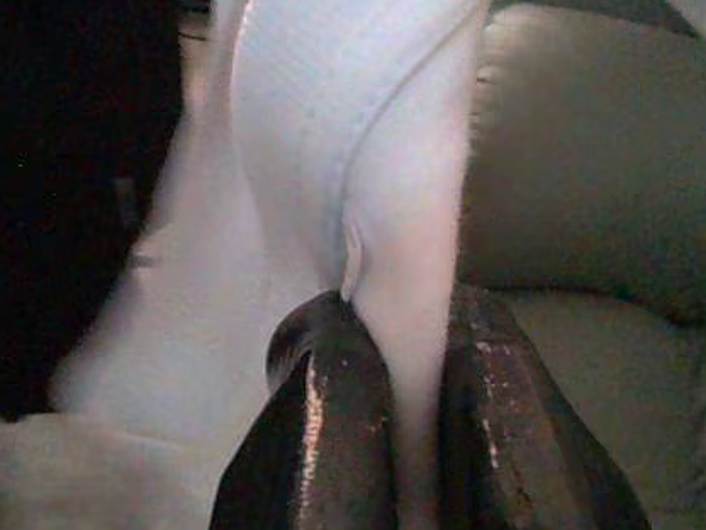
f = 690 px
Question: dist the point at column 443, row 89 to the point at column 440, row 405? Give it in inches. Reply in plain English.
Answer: distance from the point at column 443, row 89 to the point at column 440, row 405 is roughly 1.3 inches

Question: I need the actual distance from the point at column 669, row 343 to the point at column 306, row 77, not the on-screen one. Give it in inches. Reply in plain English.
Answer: In the real scene, the point at column 669, row 343 and the point at column 306, row 77 are separated by 18.5 inches, point to point.

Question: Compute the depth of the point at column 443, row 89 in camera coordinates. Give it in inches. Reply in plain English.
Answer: Looking through the camera, the point at column 443, row 89 is about 2.8 inches away.

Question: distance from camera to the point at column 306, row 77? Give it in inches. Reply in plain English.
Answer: From the viewpoint of this photo, the point at column 306, row 77 is 2.9 inches away.

